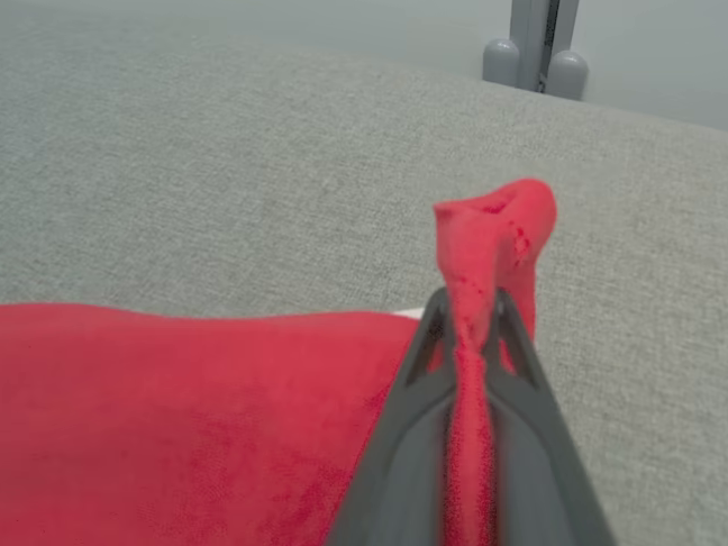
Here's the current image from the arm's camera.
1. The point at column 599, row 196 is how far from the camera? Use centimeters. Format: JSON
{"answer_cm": 21.8}
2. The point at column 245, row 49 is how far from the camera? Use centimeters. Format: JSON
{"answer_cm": 33.6}
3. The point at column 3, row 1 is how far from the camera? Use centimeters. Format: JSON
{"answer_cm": 40.9}
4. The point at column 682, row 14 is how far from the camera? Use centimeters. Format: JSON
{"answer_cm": 43.4}
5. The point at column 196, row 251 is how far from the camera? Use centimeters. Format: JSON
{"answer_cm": 21.5}
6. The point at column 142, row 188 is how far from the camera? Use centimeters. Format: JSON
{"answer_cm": 24.2}
